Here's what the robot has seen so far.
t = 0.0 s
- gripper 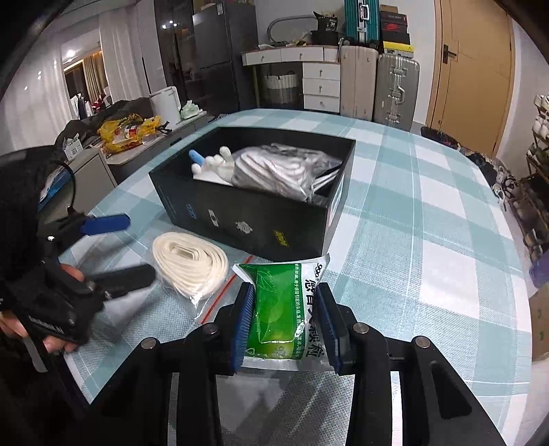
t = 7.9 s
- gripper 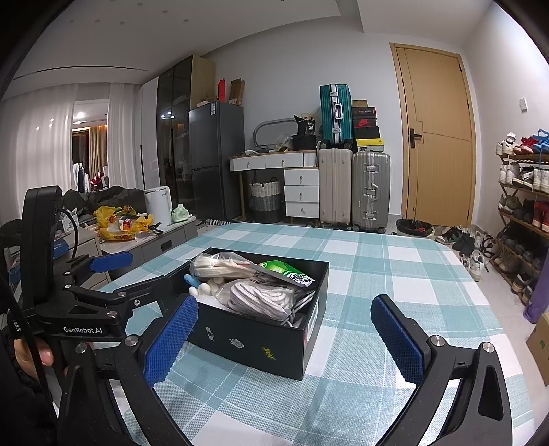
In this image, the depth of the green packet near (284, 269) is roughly twenty-two centimetres.
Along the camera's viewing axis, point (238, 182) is two hundred forty-four centimetres out.
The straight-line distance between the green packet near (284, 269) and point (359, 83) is two hundred forty-seven centimetres.
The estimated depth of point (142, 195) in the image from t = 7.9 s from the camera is one hundred sixty-five centimetres.
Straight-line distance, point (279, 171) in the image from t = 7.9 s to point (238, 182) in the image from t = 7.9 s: fifty-two centimetres.
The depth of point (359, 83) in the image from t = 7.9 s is one hundred seventy-six centimetres.
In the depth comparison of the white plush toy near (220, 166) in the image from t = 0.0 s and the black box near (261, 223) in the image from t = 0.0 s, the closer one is the black box.
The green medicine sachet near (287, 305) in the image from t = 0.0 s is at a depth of eleven centimetres.
